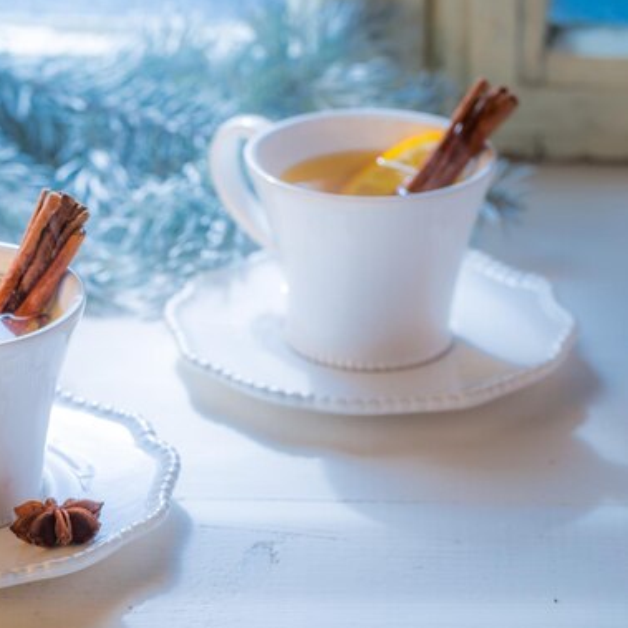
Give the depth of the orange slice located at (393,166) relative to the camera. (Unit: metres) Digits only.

0.993

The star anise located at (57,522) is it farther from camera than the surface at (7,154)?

No

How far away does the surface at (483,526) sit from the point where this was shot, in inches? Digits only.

34.7

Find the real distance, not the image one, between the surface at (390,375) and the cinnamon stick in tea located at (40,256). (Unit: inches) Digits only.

6.8

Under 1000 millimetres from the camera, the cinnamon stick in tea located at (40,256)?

Yes

